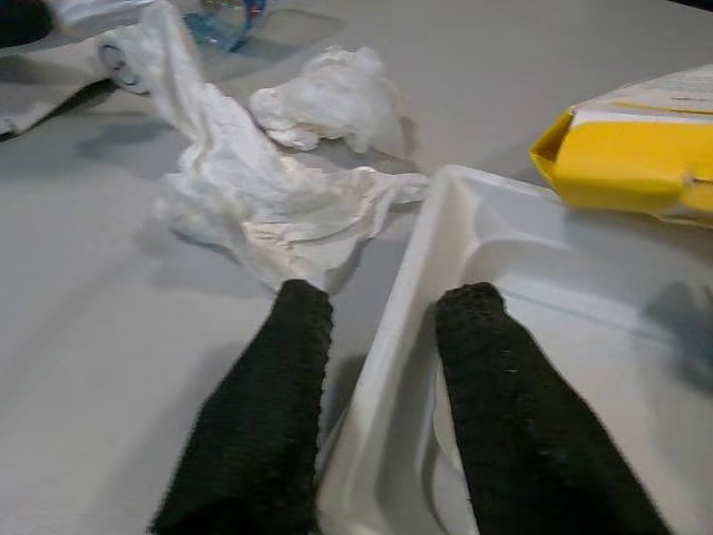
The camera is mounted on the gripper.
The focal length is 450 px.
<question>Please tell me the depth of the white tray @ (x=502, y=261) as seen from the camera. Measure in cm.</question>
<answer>Roughly 14 centimetres.</answer>
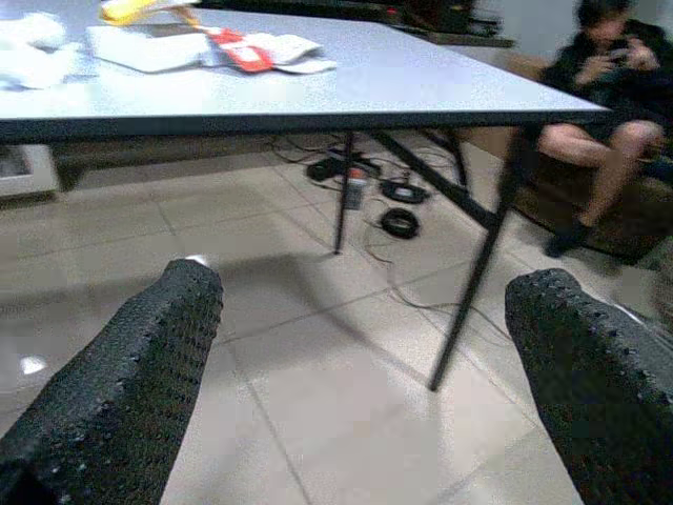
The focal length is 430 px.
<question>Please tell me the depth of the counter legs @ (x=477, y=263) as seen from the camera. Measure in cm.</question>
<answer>Roughly 81 centimetres.</answer>
